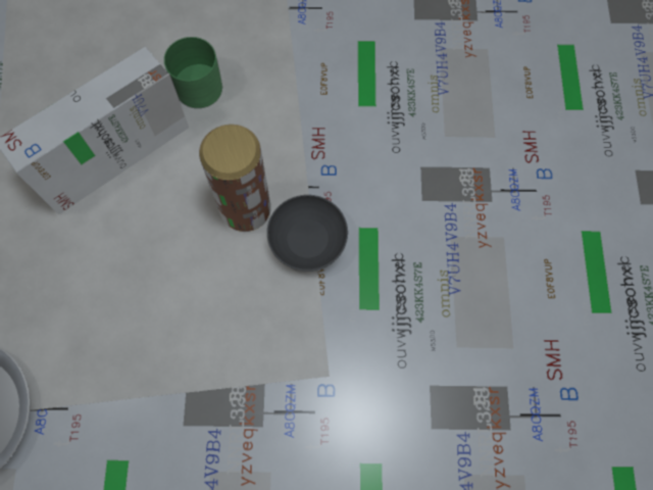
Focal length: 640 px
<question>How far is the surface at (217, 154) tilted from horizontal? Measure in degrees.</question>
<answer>about 0°</answer>
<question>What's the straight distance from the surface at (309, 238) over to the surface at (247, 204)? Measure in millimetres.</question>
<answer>about 90 millimetres</answer>
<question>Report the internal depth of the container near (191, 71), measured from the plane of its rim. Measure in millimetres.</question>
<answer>about 47 millimetres</answer>
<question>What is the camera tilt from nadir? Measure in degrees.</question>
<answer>about 19°</answer>
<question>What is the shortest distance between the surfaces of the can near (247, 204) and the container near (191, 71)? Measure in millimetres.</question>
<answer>about 104 millimetres</answer>
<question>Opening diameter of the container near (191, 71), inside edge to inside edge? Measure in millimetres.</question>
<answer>about 53 millimetres</answer>
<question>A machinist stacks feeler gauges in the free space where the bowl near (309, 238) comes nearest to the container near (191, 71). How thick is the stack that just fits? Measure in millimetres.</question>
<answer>about 150 millimetres</answer>
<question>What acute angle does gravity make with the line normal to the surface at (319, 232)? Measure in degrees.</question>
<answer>about 1°</answer>
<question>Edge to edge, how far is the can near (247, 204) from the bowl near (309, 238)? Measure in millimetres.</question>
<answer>about 5 millimetres</answer>
